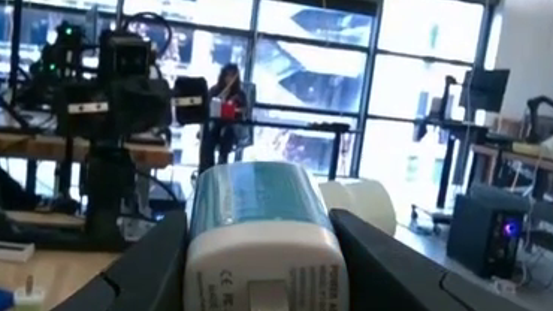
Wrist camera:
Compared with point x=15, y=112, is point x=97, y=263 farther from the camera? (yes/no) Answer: no
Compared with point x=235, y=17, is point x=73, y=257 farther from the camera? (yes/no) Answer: no
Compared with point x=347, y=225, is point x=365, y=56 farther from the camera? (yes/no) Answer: yes
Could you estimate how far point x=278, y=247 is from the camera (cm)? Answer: 8.5 cm
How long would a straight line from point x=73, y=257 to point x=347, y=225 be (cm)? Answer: 66.9 cm
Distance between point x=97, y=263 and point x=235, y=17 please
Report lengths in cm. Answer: 387.4 cm
